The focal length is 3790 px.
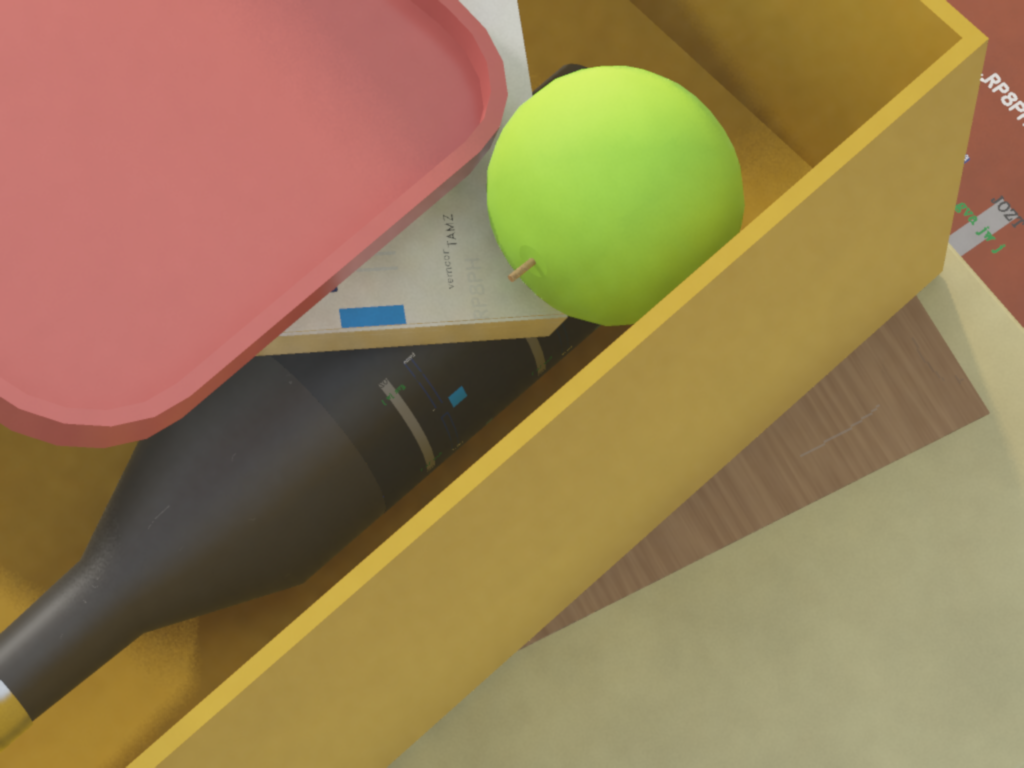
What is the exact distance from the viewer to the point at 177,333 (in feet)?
3.75

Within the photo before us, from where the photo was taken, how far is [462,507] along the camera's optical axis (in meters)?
1.12

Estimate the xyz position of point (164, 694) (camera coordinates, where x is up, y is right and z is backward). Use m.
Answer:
(-0.104, -0.117, -1.272)

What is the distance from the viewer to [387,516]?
129.5cm

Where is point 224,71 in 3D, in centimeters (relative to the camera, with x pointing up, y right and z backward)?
(10.0, -9.2, -120.8)

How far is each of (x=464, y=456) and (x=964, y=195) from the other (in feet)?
3.62

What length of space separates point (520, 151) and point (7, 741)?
0.25 meters

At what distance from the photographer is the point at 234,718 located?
110.8 cm

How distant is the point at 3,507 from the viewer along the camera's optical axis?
1.30 m

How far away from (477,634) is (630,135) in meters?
0.18

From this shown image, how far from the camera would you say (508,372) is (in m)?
1.26

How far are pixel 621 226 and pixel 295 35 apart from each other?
135mm

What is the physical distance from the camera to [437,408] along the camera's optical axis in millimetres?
1247

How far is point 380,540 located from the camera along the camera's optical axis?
4.239 ft

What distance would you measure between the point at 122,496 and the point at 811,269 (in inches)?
9.30

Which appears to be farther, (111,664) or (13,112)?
(111,664)

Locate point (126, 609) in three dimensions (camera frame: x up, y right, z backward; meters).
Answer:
(-0.073, -0.125, -1.231)

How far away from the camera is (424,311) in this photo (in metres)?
1.22

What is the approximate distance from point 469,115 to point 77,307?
15.9 centimetres
